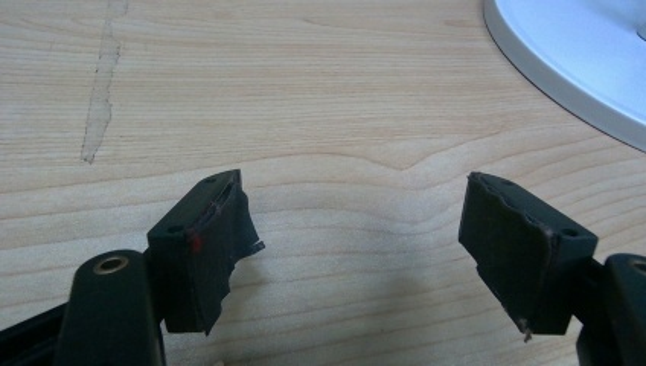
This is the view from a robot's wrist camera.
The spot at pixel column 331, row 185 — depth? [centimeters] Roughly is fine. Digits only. 14
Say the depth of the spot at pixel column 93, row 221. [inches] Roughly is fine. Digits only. 5
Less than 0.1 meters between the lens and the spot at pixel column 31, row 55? Nope.
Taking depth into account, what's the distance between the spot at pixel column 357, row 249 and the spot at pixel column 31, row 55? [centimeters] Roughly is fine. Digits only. 17
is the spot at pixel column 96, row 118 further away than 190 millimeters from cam Nope.
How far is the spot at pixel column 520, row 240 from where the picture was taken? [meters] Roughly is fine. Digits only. 0.08
